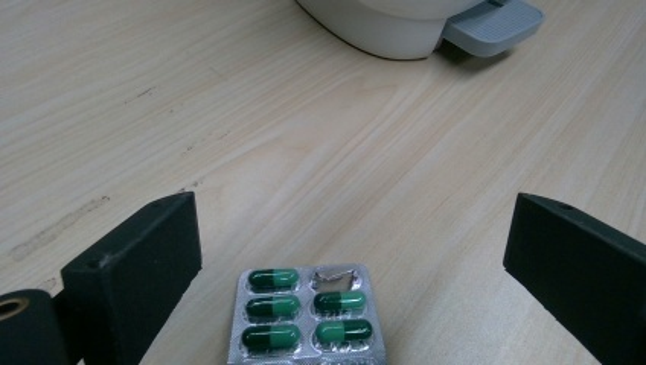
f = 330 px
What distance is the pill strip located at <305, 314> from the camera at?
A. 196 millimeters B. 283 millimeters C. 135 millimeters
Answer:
C
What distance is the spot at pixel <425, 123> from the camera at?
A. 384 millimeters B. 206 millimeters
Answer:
B
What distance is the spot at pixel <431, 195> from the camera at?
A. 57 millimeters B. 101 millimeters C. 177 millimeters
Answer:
C
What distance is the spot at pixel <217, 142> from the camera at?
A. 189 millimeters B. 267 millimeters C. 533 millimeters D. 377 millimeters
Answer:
A
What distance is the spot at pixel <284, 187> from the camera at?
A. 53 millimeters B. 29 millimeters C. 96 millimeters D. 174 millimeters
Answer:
D
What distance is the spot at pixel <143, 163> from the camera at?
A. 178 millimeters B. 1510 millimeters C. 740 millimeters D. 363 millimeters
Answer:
A
